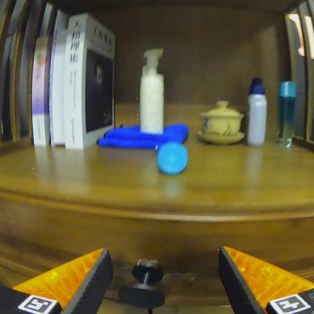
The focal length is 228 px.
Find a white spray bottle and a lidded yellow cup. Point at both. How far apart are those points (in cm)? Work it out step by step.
White spray bottle: at (152, 94), depth ≈ 39.1 cm
Lidded yellow cup: at (221, 123), depth ≈ 37.7 cm
Difference in the image plane ≈ 13.4 cm
Depth difference = 39.1 − 37.7 = 1.4 cm
Distance = √(difference in the image plane² + depth difference²) = √(13.4² + 1.4²) = 13.5 cm
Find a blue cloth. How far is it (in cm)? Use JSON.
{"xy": [141, 136], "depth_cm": 36.9}
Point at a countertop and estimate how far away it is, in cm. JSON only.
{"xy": [200, 178], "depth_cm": 22.6}
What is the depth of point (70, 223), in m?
0.168
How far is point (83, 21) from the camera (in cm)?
30.0
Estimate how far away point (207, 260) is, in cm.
16.2
